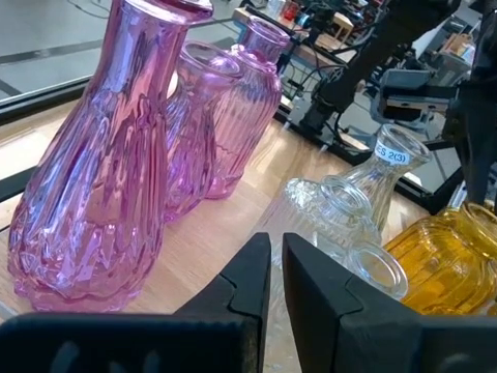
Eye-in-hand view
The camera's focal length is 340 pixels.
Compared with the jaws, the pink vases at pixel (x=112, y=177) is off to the left.
